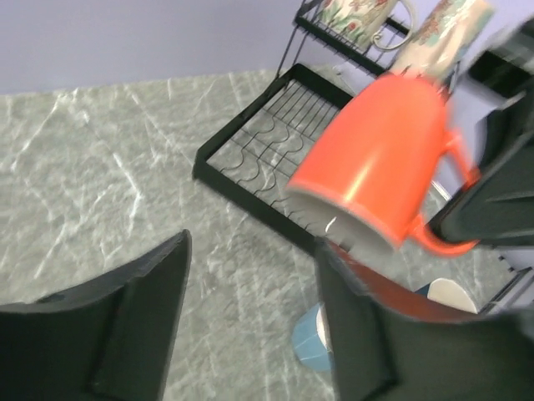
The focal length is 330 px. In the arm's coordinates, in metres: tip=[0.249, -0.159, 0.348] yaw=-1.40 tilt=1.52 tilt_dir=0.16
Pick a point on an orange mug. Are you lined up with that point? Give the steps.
Orange mug: at (362, 181)
Going straight down, the gripper lands at: (179, 368)
Error right in the image ≈ 0.057 m
Error up in the image ≈ 0.042 m
Image right, in the arm's axes = (cos(yaw), sin(yaw)) = (cos(-1.40), sin(-1.40)) = (0.170, -0.985)
Image up, in the arm's axes = (-sin(yaw), cos(yaw)) = (0.985, 0.170)
Move = error right · image right + error up · image up = 0.057 · (0.170, -0.985) + 0.042 · (0.985, 0.170) = (0.051, -0.049) m
New position = tip + move = (0.249, -0.159) + (0.051, -0.049) = (0.300, -0.208) m
Distance to move = √(0.051² + (-0.049)²) = 0.071 m
Lined up (within 0.02 m)? 0.071 ≥ 0.02, so no
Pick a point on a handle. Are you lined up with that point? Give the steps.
Handle: at (420, 231)
Going straight down, the gripper lands at: (179, 368)
Error right in the image ≈ 0.101 m
Error up in the image ≈ 0.026 m
Image right, in the arm's axes = (cos(yaw), sin(yaw)) = (cos(-1.40), sin(-1.40)) = (0.170, -0.985)
Image up, in the arm's axes = (-sin(yaw), cos(yaw)) = (0.985, 0.170)
Move = error right · image right + error up · image up = 0.101 · (0.170, -0.985) + 0.026 · (0.985, 0.170) = (0.043, -0.095) m
New position = tip + move = (0.249, -0.159) + (0.043, -0.095) = (0.292, -0.254) m
Distance to move = √(0.043² + (-0.095)²) = 0.104 m
Lined up (within 0.02 m)? 0.104 ≥ 0.02, so no
